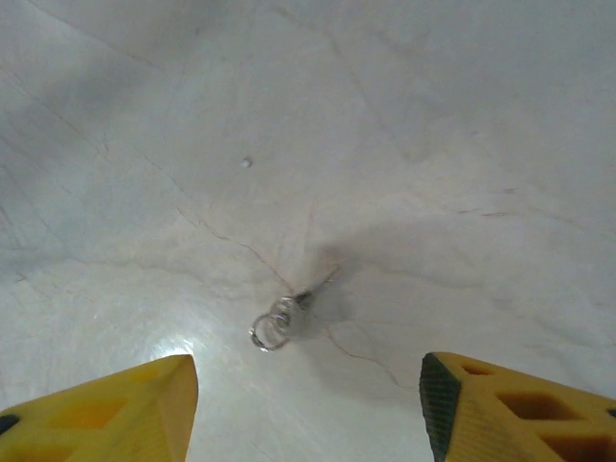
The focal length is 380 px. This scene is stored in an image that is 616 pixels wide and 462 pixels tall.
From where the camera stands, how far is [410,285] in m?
0.141

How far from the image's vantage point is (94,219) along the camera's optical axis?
0.160 metres

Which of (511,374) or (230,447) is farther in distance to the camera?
(230,447)

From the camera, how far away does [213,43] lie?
15.7cm

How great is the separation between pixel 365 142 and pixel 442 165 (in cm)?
3.0

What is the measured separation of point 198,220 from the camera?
0.153m

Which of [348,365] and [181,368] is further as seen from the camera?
[348,365]

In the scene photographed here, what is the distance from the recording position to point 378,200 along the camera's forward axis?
0.472 ft

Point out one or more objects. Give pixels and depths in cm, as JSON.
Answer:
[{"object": "key", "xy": [310, 294], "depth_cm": 14.5}]

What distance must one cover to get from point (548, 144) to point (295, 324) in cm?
11.4

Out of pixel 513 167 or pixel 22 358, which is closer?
pixel 513 167

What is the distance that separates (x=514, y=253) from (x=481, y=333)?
3.1 cm

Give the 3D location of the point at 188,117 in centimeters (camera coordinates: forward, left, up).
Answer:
(15.7, 4.8, 4.8)

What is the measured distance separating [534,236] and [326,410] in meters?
0.100

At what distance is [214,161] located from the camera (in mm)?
154

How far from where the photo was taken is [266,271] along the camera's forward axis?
0.148 m

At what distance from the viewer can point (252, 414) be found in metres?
0.145

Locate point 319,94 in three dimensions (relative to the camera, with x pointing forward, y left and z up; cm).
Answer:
(14.9, -0.6, 5.4)
